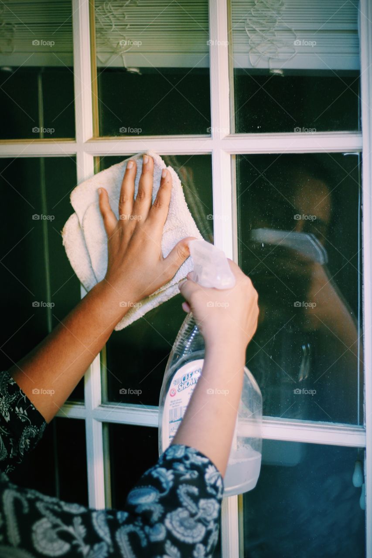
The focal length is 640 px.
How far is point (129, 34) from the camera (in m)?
0.780
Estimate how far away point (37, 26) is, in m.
0.811
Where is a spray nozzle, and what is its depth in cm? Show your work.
Pixel: (210, 265)
Endpoints: (191, 240), (227, 288)
Span in the image = √((227 − 191)² + (288 − 240)²) = 60 px
True span ≈ 6.3 cm
Distance from the camera = focal length × true span / span in the image = 640 × 6.3 / 60 = 67.2 cm
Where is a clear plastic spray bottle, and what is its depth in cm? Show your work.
Pixel: (192, 372)
Endpoints: (190, 242), (230, 494)
Span in the image = √((230 − 190)² + (494 − 242)²) = 255 px
True span ≈ 30.2 cm
Distance from the camera = focal length × true span / span in the image = 640 × 30.2 / 255 = 75.8 cm
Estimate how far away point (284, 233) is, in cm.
76.3
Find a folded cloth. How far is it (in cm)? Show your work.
Pixel: (95, 236)
Endpoints: (121, 162), (127, 324)
Span in the image = √((127 − 121)² + (324 − 162)²) = 162 px
True span ≈ 20.1 cm
Distance from the camera = focal length × true span / span in the image = 640 × 20.1 / 162 = 79.4 cm
